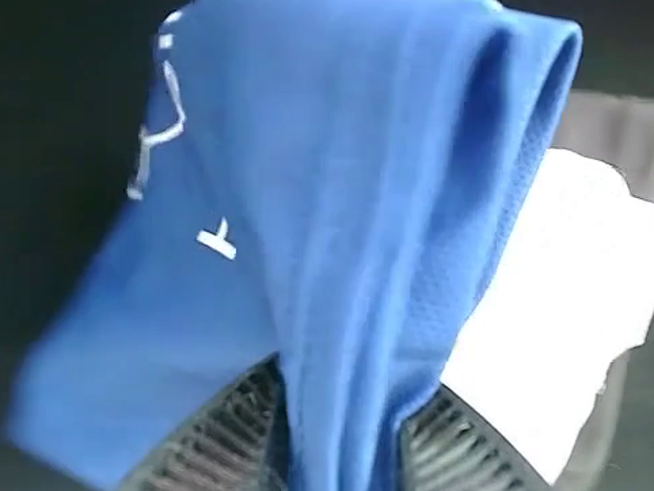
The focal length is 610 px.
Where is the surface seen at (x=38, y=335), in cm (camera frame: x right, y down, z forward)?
(-12.7, 4.0, 27.9)

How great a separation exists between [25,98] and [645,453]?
13.72 inches

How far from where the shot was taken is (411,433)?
0.10 meters

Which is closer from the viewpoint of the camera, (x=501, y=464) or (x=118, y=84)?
(x=501, y=464)

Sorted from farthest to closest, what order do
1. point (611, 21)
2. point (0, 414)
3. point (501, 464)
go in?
1. point (611, 21)
2. point (0, 414)
3. point (501, 464)

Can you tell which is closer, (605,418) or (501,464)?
(501,464)

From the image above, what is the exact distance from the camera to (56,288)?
283mm

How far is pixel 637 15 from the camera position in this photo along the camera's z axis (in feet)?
1.11

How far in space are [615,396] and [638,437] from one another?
2.8 cm

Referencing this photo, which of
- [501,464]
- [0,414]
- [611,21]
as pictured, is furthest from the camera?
[611,21]

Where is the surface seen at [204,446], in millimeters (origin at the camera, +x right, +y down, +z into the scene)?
(-20, 32, 99)

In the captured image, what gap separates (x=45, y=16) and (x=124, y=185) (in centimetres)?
8.7

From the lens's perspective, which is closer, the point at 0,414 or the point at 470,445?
the point at 470,445

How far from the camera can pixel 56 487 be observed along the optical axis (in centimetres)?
27.3

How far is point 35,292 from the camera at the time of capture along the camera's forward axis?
28.2 centimetres

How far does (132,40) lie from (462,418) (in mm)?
262

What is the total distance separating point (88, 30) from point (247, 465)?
0.26m

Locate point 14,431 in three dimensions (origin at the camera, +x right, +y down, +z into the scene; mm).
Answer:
(-135, 81, 274)

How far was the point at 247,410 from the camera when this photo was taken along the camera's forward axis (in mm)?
108

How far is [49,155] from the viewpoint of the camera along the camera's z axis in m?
0.29

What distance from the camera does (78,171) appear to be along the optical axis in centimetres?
29.0

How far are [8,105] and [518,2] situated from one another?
25.9cm

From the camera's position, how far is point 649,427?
310 millimetres
